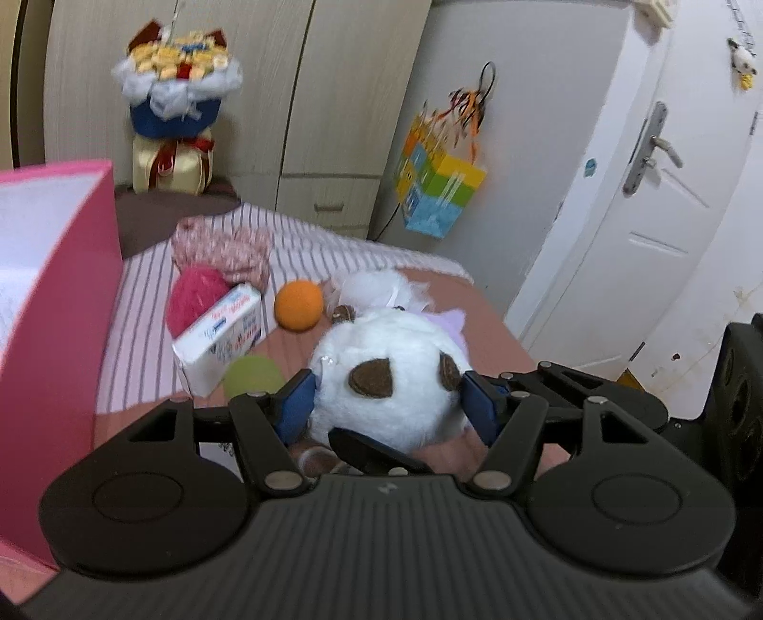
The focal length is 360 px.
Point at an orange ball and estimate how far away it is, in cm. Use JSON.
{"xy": [299, 305], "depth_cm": 27.5}
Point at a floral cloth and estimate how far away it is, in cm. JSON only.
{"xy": [222, 248], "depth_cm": 25.3}
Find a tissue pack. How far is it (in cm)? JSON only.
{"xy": [222, 336], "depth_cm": 21.3}
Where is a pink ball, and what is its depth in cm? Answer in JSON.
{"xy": [198, 296], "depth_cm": 22.7}
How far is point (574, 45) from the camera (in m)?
0.48
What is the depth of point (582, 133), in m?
0.51
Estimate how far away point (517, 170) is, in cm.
65.6
